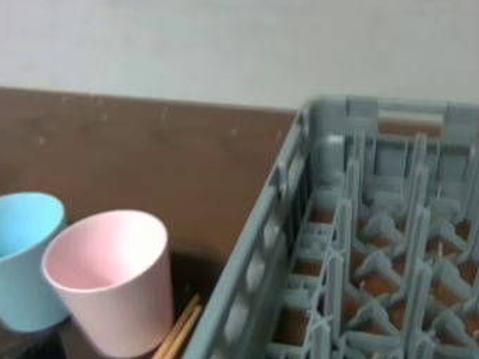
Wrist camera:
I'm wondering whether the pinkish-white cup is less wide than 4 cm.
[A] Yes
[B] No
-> B
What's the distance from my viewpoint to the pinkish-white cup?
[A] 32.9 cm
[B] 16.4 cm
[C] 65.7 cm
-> A
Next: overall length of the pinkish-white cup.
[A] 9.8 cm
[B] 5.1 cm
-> A
